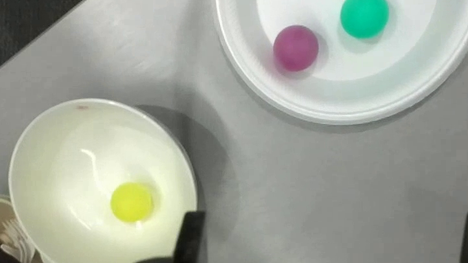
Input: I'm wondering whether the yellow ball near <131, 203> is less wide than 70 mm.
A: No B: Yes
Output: B
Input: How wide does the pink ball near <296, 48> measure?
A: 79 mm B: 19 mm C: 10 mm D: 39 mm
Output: D
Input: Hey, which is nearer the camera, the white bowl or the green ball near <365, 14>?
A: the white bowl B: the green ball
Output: B
